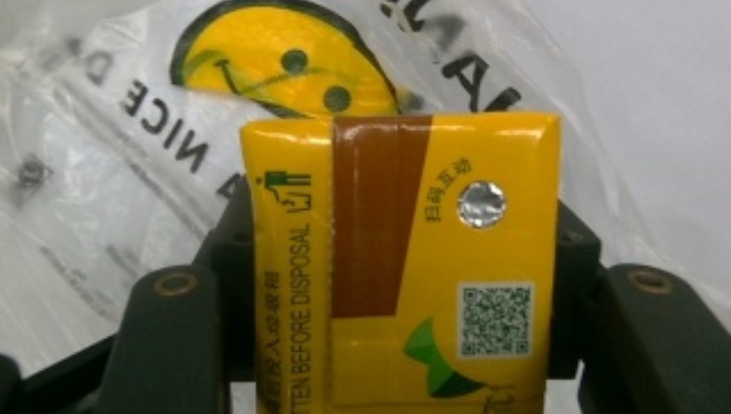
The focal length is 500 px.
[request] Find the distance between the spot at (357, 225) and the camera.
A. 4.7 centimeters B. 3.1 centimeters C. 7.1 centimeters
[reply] C
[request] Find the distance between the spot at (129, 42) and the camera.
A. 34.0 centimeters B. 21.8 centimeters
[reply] B
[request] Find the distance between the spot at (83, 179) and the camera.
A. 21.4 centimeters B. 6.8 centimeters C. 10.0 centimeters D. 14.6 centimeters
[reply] A
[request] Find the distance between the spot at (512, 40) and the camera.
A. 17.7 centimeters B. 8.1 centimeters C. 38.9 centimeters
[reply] A
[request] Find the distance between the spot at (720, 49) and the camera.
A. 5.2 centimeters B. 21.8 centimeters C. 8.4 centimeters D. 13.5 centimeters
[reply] B
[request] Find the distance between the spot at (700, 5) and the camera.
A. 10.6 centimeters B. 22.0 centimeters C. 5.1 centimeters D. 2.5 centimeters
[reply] B
